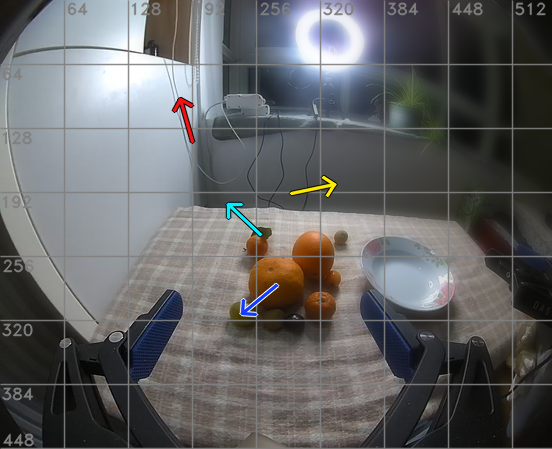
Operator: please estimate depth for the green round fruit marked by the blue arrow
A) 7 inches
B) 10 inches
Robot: B
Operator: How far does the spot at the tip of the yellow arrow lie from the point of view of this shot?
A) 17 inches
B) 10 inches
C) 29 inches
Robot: C
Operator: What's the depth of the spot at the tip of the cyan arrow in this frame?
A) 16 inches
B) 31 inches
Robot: B
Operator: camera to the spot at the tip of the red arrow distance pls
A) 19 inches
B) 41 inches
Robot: A
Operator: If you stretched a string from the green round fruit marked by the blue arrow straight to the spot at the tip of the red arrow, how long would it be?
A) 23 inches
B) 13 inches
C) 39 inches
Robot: A
